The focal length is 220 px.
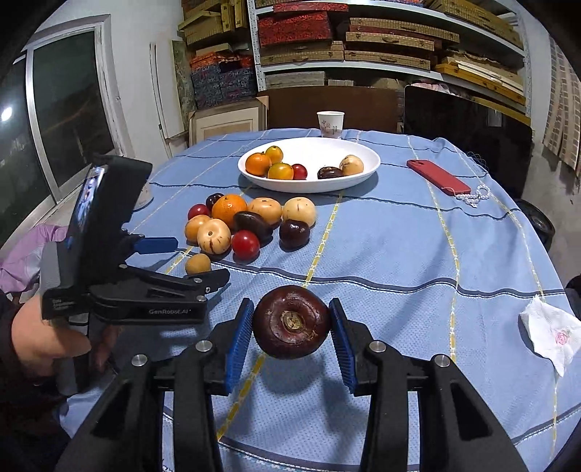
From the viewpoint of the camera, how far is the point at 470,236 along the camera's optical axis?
0.23 meters

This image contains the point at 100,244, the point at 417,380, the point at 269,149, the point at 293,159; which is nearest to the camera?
the point at 417,380

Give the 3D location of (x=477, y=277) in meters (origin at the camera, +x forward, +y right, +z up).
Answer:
(0.181, 0.203, -0.033)

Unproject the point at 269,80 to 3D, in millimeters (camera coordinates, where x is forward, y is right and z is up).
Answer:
(1187, -148, 1116)

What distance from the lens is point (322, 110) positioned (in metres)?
1.19

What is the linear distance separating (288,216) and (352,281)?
0.352 ft

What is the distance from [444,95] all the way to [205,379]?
4.811 ft

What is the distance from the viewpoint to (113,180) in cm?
9.2

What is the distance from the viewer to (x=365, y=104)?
1.09m

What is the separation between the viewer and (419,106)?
919 mm

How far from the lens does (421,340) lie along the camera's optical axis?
144 millimetres

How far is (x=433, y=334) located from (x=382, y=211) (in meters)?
0.19

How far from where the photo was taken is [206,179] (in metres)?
0.43

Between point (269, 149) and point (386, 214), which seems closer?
point (386, 214)

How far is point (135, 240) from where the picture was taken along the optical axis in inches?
7.48

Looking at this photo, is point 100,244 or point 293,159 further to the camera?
point 293,159

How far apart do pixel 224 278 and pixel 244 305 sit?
3.79 inches
